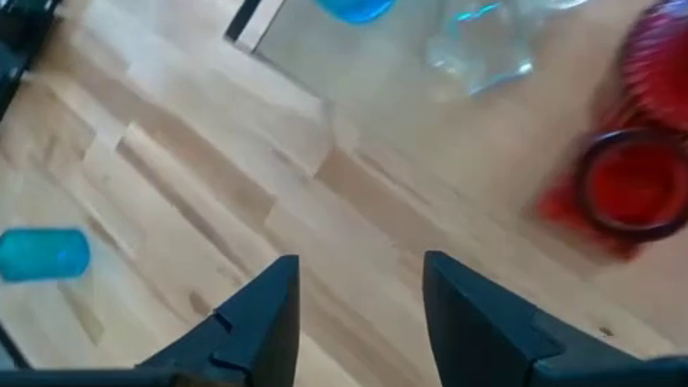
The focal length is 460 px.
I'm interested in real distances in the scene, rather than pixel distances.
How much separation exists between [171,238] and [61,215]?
0.19 m

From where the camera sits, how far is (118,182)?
0.57 metres

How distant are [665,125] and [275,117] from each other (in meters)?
0.38

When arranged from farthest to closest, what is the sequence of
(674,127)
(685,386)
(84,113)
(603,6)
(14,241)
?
1. (84,113)
2. (14,241)
3. (603,6)
4. (674,127)
5. (685,386)

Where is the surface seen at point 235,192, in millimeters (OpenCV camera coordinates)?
(-121, -1, 505)

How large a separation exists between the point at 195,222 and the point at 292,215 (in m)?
0.12

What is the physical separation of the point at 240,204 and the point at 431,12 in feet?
0.97

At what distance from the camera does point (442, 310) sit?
9.1 cm

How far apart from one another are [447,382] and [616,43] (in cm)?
23.8

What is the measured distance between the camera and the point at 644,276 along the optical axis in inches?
9.59

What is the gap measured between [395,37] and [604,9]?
0.12m

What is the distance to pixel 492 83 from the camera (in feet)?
0.90

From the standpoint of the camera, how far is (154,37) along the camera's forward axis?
1.842ft

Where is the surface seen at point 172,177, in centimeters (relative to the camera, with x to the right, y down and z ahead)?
(-20.4, -2.0, 53.7)

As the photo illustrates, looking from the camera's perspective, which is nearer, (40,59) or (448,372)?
(448,372)

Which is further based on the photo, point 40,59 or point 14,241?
point 40,59

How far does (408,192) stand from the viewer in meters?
0.44

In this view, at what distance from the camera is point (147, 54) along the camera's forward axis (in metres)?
0.56

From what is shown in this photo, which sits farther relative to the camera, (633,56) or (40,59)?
(40,59)

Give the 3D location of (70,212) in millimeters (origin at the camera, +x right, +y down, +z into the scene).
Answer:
(-366, 26, 593)

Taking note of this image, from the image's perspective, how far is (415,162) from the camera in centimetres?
29.0

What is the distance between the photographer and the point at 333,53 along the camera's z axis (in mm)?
313

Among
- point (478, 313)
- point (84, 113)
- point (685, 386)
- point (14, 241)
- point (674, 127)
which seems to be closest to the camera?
point (685, 386)
